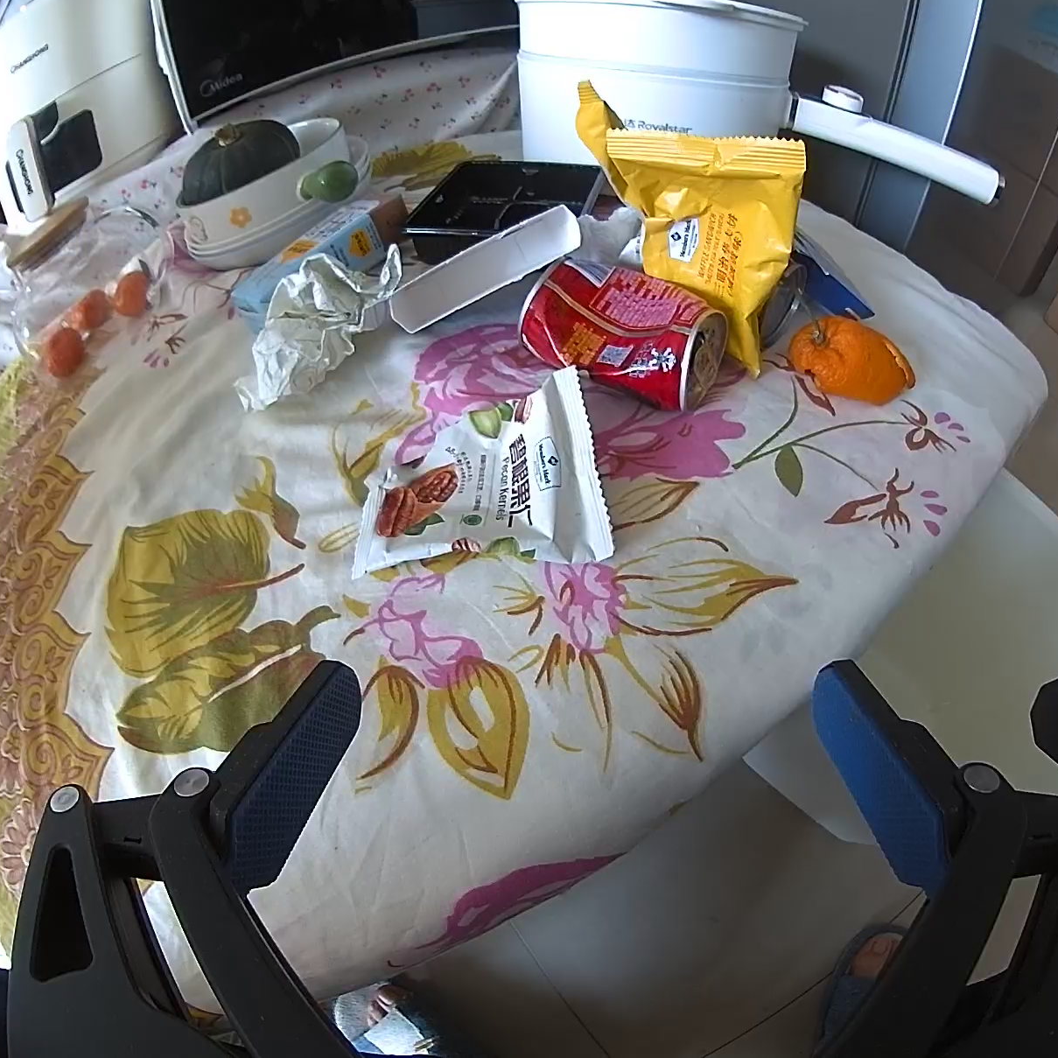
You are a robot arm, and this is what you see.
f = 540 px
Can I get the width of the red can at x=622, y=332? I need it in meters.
0.091 m.

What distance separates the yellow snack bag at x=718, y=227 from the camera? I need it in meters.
0.210 m.

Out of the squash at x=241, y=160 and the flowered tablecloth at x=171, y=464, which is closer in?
The flowered tablecloth.

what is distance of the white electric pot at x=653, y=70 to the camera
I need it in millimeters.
272 mm.

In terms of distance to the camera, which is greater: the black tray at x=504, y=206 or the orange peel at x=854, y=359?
The black tray.

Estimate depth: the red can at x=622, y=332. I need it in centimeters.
23.5 cm.

